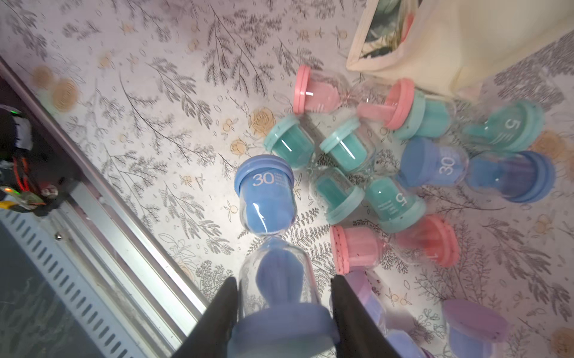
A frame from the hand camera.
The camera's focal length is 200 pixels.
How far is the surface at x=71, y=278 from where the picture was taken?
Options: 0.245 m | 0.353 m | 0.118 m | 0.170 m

0.245 m

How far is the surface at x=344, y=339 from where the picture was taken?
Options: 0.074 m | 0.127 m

0.074 m

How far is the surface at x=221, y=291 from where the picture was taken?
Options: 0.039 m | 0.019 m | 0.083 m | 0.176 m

0.083 m

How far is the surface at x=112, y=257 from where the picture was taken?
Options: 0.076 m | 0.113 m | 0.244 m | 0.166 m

0.244 m

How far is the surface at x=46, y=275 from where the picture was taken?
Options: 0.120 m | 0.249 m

0.249 m

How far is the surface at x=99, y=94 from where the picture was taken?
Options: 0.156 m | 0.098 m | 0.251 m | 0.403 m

0.251 m

